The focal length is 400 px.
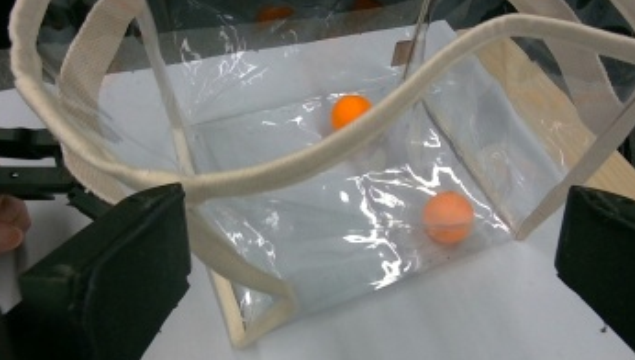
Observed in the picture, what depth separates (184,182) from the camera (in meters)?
0.094

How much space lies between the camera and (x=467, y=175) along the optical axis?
0.363m

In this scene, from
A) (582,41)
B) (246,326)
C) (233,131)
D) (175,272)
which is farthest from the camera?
(233,131)

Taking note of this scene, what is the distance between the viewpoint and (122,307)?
65 mm

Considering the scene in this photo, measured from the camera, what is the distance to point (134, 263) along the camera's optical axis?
68mm

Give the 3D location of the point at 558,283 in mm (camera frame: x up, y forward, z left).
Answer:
(-83, 310, -194)

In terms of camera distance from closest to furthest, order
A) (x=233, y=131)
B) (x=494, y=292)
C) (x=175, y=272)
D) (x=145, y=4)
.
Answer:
(x=175, y=272) → (x=145, y=4) → (x=494, y=292) → (x=233, y=131)

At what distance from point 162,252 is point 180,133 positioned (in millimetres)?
308

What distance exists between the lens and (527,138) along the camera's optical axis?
0.393m

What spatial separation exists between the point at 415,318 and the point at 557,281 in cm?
12.4

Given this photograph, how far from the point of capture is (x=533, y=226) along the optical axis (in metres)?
0.308

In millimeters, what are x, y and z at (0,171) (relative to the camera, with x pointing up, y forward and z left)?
(4, 212, 162)

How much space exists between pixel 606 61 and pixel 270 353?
261mm

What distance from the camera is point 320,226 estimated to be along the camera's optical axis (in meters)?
0.326

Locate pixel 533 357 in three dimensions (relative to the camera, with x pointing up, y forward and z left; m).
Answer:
(-0.127, 0.278, -0.155)

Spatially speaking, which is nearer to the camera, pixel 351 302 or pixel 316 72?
pixel 351 302

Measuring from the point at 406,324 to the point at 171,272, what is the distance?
244 millimetres

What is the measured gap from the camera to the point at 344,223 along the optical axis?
330mm

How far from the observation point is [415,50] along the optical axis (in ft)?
1.276

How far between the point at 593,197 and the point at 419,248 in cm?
24.7

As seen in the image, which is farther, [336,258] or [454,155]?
[454,155]

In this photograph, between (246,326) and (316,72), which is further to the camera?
(316,72)

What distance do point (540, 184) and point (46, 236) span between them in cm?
41.7
